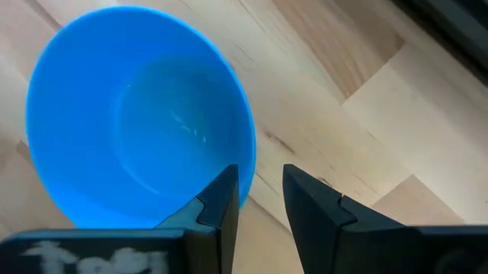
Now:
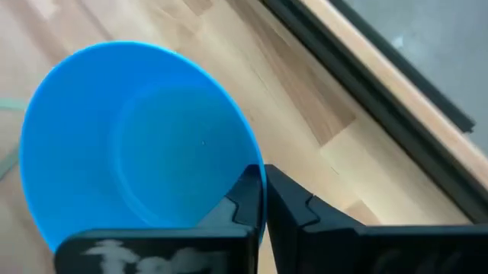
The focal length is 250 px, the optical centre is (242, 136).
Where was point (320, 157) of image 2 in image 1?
[346, 116]
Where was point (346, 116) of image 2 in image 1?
[388, 43]
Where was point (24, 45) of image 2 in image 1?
out of view
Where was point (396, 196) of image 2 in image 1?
[476, 164]
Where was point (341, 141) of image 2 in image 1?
[378, 85]
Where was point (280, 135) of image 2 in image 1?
[279, 89]
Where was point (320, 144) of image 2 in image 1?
[345, 96]
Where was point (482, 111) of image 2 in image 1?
out of view
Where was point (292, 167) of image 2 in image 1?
[303, 135]
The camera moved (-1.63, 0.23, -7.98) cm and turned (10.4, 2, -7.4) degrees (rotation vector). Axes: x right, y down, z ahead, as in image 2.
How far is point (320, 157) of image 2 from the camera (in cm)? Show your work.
Match in image 1: (346, 116)
Lens distortion: small
Without the rotation = (346, 116) rotated by (-10.4, -2, 7.4) degrees = (335, 174)
Shift in y = 174 - 157 = 17 px
Pixels from centre = 174 - 136 = 38 px
Depth = (focal length · move down - pixels from centre · move ahead) / shift = (250 · 0.23 - 38 · (-7.98)) / 17 = (57.5 - (-303.24)) / 17 = 360.74 / 17 = 21.2 cm
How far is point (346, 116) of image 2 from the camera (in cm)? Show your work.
Match in image 1: (388, 43)
Lens distortion: small
Without the rotation = (388, 43) rotated by (-10.4, -2, 7.4) degrees = (378, 111)
Shift in x = 378 - 346 = 32 px
Pixels from centre = 378 - 242 = 136 px
Depth = (focal length · move right - pixels from centre · move ahead) / shift = (250 · (-1.63) - 136 · (-7.98)) / 32 = (-407.5 - (-1085.28)) / 32 = 677.78 / 32 = 21.2 cm
